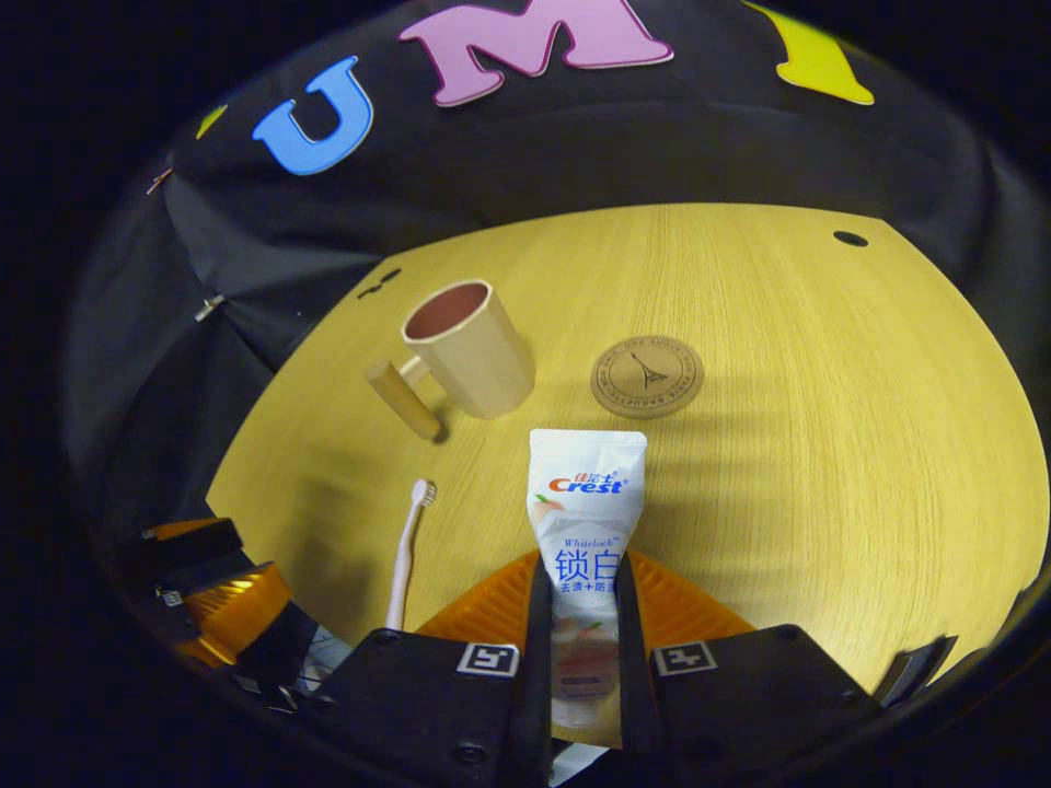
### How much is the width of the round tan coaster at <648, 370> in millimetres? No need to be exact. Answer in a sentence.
The estimated width of the round tan coaster at <648, 370> is 84 mm.

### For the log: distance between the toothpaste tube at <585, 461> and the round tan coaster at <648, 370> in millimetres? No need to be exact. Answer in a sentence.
Measured in 3D, the distance from the toothpaste tube at <585, 461> to the round tan coaster at <648, 370> is 139 mm.

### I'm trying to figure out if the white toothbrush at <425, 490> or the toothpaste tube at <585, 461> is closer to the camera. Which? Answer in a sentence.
Between the toothpaste tube at <585, 461> and the white toothbrush at <425, 490>, the nearer to the camera turns out to be the toothpaste tube.

